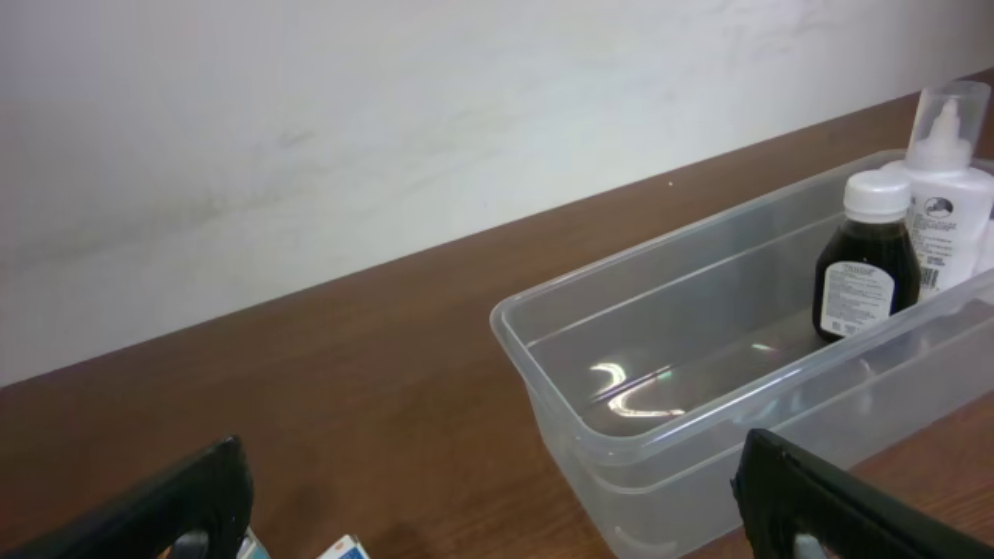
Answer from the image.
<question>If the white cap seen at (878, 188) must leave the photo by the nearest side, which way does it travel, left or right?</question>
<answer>right</answer>
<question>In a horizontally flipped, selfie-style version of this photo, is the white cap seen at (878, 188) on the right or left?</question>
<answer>left</answer>
